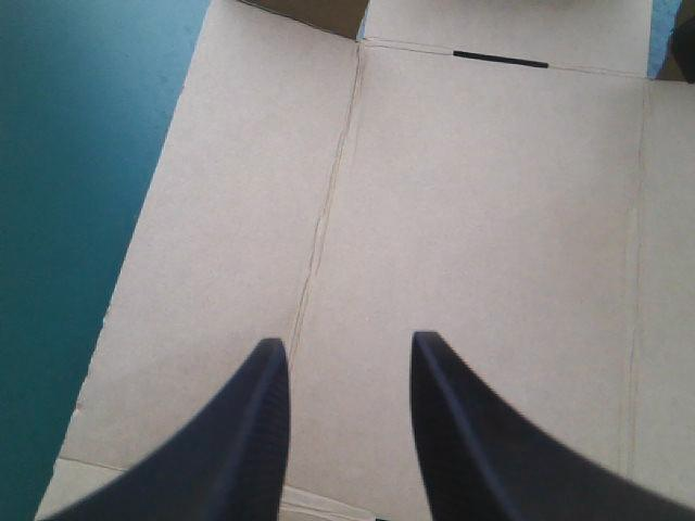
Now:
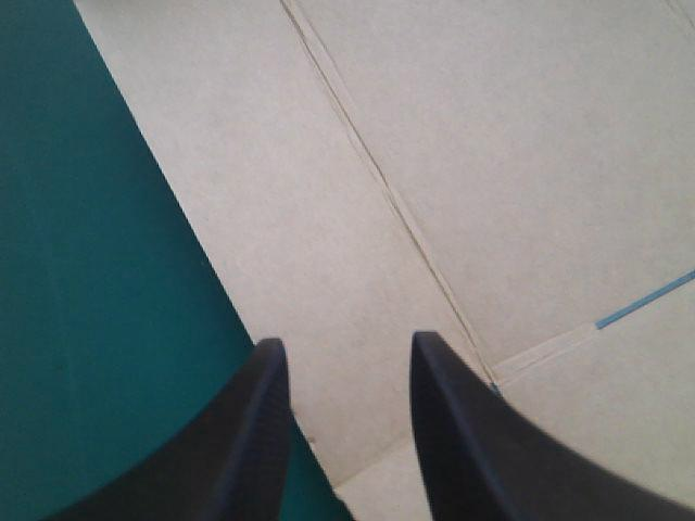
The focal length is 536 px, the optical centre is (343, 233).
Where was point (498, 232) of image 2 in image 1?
out of view
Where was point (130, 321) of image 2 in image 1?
out of view
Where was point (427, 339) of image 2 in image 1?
on the gripper
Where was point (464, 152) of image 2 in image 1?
out of view
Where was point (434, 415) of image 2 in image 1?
on the gripper
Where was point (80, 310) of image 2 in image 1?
out of view
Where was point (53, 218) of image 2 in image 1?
out of view
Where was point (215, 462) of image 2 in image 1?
on the gripper
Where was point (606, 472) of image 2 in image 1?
on the gripper
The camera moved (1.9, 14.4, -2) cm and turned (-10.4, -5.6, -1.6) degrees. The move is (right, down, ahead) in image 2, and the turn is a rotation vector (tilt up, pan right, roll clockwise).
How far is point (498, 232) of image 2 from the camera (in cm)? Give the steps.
Same point in image 1: out of view, so can't triangulate
Depth by eye ≈ 28.6 cm
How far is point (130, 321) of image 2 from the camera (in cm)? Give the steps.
Same point in image 1: out of view, so can't triangulate
Depth by eye ≈ 31.1 cm
